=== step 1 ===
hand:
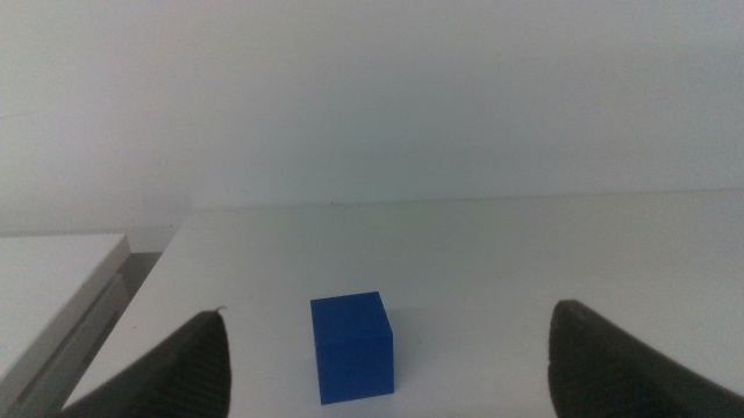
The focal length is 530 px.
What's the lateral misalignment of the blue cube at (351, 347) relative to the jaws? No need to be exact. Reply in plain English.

From here, 16 mm to the left.

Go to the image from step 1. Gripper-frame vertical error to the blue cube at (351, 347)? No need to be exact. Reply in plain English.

I'd say 125 mm down.

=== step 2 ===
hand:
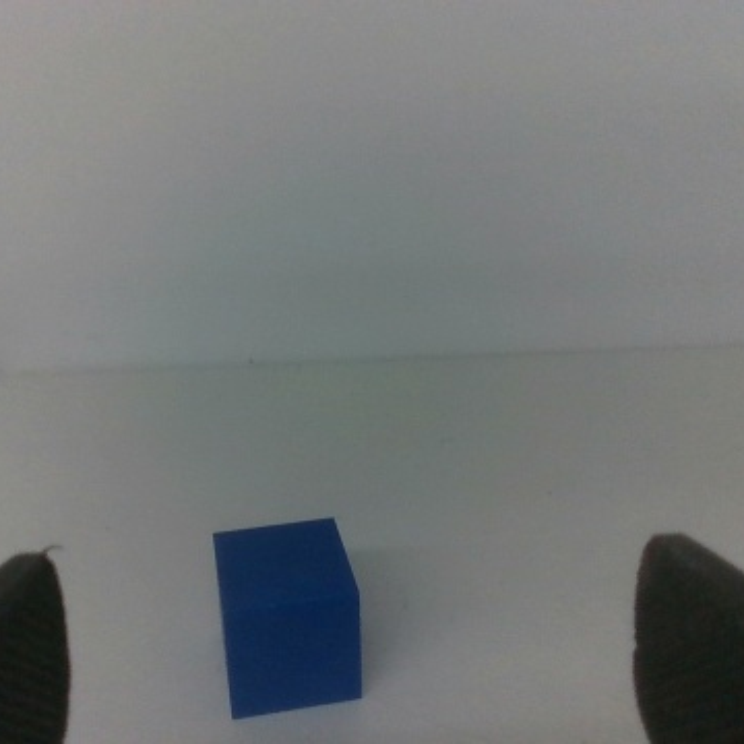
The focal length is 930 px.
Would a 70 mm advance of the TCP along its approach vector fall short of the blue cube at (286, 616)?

Yep

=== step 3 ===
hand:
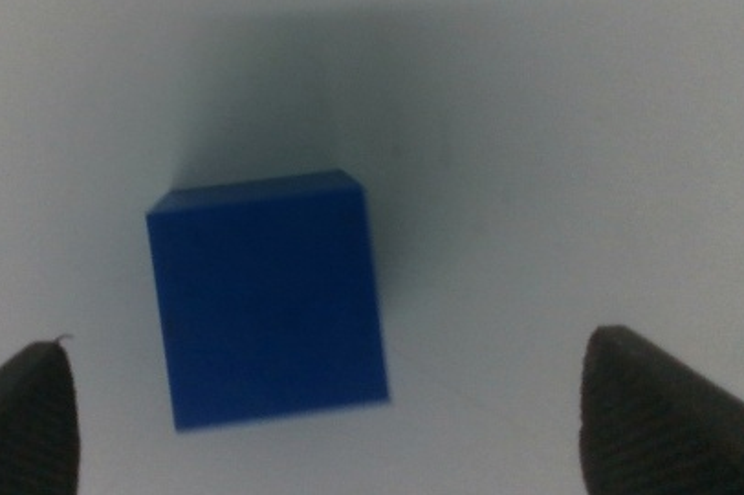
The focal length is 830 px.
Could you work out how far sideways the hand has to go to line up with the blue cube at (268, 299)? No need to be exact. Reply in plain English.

11 mm to the left, roughly.

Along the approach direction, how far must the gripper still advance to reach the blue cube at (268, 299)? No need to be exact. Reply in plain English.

Still 60 mm.

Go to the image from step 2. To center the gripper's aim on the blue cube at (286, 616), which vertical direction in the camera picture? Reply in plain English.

It has to go down to point at the blue cube at (286, 616).

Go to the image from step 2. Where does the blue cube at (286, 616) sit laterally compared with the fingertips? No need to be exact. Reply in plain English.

15 mm to the left or so.

